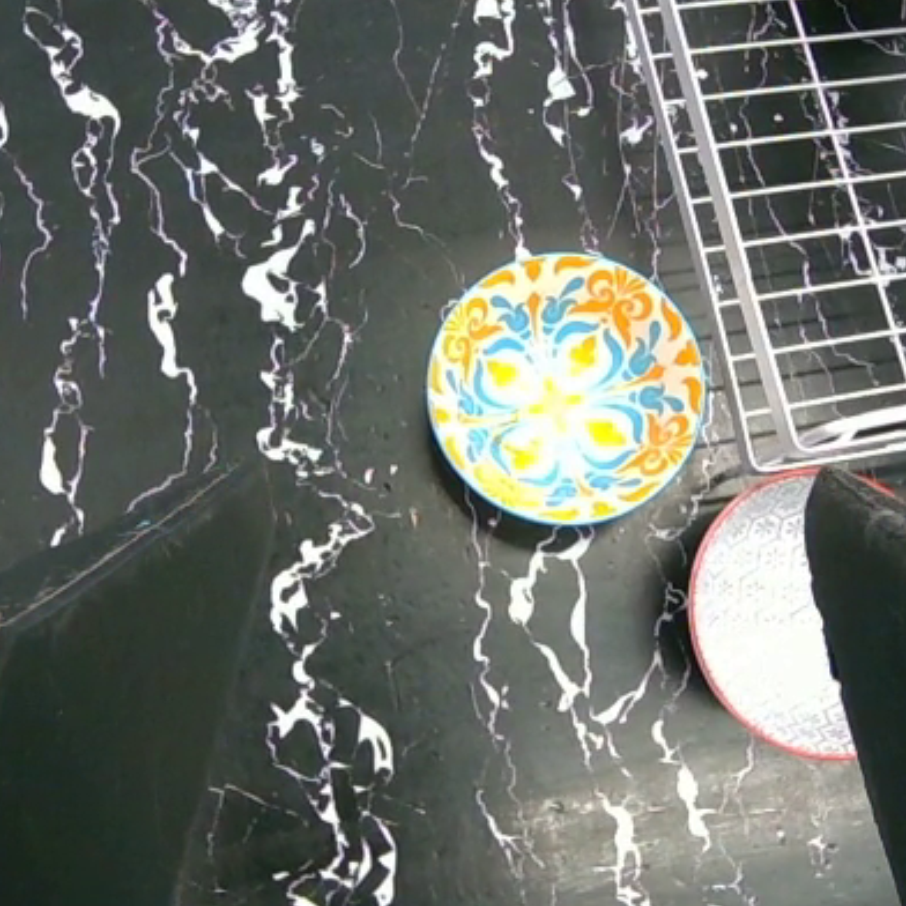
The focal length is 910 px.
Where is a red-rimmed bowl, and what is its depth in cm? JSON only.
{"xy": [770, 613], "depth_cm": 41.7}
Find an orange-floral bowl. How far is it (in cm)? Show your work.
Pixel: (567, 389)
Edges: (429, 404), (702, 374)
Size in the image = √((702 − 429)² + (404 − 374)²) = 275 px
True size ≈ 12.0 cm
Depth = focal length × true size / size in the image = 910 × 12.0 / 275 = 39.7 cm
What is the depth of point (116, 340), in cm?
43.3
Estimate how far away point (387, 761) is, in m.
0.396
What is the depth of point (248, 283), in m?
0.446
